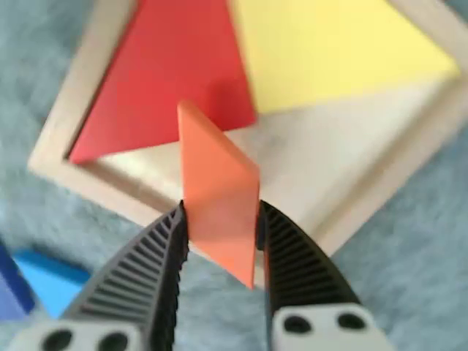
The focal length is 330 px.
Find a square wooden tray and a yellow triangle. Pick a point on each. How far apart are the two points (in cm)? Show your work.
Square wooden tray: at (88, 179), depth ≈ 12.4 cm
Yellow triangle: at (329, 51), depth ≈ 10.6 cm
Difference across the image ≈ 9.4 cm
Depth difference = 12.4 - 10.6 = 1.8 cm
Straight-line distance = sqrt(difference across the image^2 + depth difference^2) = sqrt(9.4^2 + 1.8^2) = 9.6 cm
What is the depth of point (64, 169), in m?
0.122
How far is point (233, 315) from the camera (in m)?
0.170
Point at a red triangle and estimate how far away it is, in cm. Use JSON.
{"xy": [164, 80], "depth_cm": 10.8}
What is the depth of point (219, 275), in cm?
15.8
